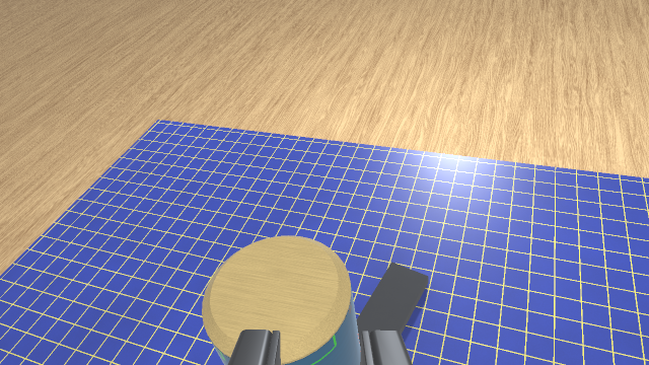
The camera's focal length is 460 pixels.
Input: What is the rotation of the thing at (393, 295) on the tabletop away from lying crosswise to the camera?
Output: 58 deg
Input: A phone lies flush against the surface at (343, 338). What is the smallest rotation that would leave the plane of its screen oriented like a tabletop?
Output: 90 deg
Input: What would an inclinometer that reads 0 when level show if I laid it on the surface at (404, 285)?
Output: 0 deg
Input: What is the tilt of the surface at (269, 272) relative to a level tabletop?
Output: 0 deg
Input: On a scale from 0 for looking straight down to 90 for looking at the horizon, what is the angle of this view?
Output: 48 deg
